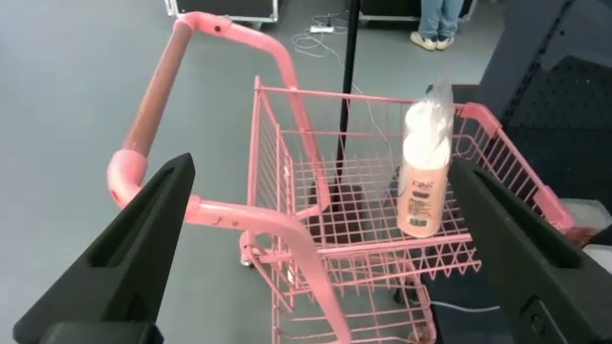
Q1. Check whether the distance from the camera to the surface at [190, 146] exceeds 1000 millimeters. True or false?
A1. true

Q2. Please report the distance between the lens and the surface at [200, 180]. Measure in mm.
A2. The surface at [200, 180] has a depth from the camera of 1502 millimeters.

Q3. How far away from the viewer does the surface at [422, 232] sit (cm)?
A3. The camera is separated from the surface at [422, 232] by 58.8 centimeters.

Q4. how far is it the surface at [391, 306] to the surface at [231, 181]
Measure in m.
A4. Going straight from the surface at [391, 306] to the surface at [231, 181] covers 0.857 meters.

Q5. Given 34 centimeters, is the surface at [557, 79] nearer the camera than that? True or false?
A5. false

